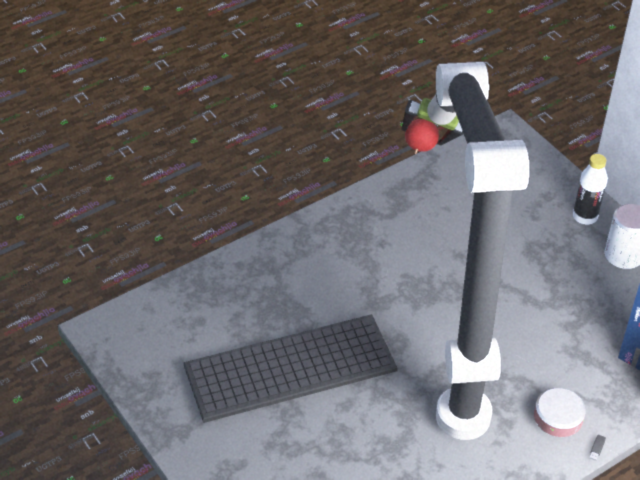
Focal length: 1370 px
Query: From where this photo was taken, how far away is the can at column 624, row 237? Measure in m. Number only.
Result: 2.55
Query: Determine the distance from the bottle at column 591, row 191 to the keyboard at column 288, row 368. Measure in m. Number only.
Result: 0.69
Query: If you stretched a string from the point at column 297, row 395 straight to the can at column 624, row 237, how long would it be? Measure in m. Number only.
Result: 0.69
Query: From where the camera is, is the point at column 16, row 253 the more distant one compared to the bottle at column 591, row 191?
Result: yes
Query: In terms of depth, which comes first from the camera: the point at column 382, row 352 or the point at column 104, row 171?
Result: point at column 382, row 352
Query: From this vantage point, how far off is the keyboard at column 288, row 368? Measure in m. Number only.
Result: 2.42
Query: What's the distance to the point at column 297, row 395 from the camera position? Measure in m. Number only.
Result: 2.39
